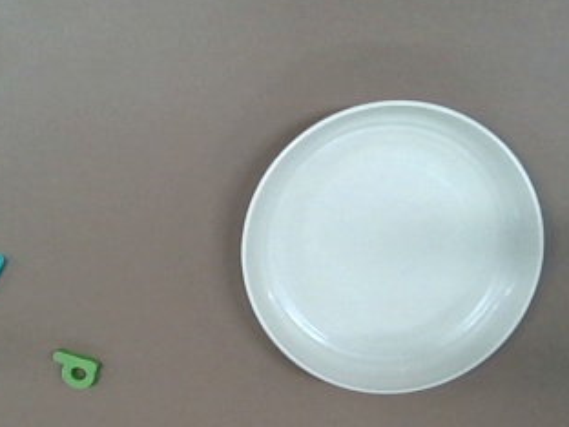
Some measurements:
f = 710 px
distance from camera to the beige plate at (393, 247)?
[A] 0.485 meters
[B] 1.475 meters
[C] 1.018 meters
[D] 0.702 meters
[A]
please estimate depth for pixel (305, 19)
[A] 0.678 meters
[B] 0.464 meters
[B]
what depth is pixel (237, 159) at
[A] 0.121 meters
[B] 0.061 meters
[C] 0.480 meters
[D] 0.241 meters
[C]
